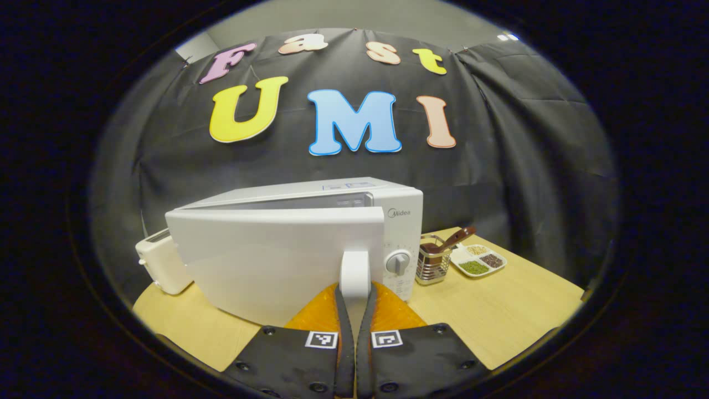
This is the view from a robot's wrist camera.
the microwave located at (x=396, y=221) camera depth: 25 centimetres
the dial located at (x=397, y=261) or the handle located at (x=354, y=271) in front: the handle
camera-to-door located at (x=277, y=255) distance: 15 centimetres
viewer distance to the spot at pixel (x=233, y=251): 15 centimetres
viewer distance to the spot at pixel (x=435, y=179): 70 centimetres
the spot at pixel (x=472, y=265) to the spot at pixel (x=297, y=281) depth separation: 24 centimetres
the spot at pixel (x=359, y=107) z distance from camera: 62 centimetres
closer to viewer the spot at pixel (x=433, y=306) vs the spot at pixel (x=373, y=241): the spot at pixel (x=373, y=241)
